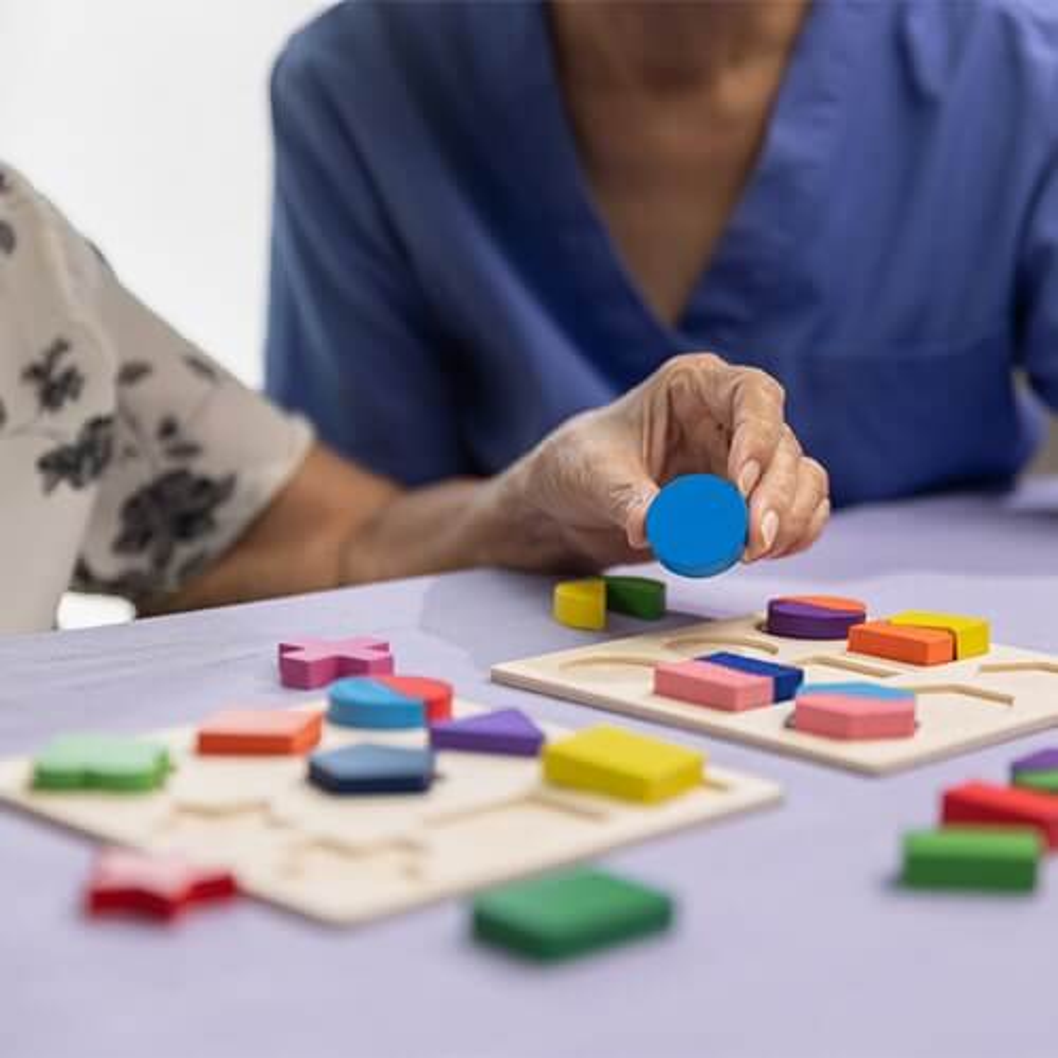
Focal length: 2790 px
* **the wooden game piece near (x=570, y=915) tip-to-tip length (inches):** 2
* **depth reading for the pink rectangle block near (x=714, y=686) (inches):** 36
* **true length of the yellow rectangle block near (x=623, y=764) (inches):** 2
